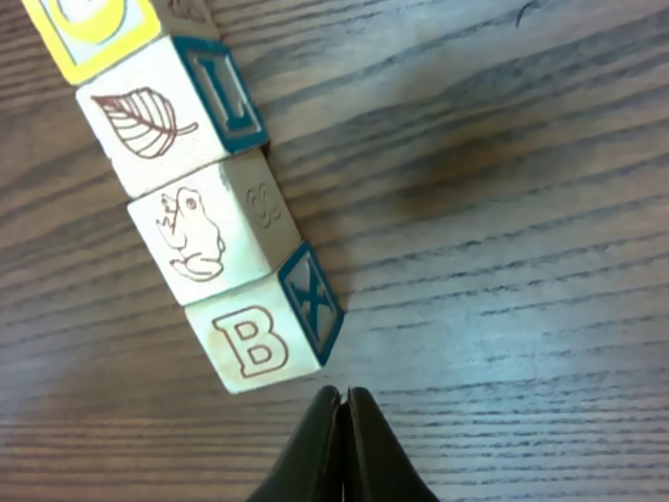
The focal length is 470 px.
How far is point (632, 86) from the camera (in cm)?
11.4
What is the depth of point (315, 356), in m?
0.121
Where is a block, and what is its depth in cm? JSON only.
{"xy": [168, 108], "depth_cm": 10.7}
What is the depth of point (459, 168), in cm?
12.9
